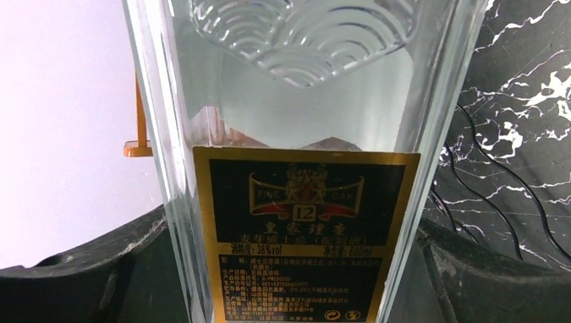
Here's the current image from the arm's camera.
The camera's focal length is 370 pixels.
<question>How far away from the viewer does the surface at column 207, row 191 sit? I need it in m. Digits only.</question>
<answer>0.085</answer>
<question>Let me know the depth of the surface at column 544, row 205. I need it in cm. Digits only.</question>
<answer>27.9</answer>
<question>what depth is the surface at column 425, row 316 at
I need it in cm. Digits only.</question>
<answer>9.7</answer>
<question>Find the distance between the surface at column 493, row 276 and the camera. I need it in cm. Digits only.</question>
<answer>6.3</answer>
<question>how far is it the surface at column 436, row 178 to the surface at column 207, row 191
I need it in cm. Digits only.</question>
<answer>35.0</answer>
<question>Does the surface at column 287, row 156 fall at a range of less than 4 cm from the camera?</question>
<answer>no</answer>
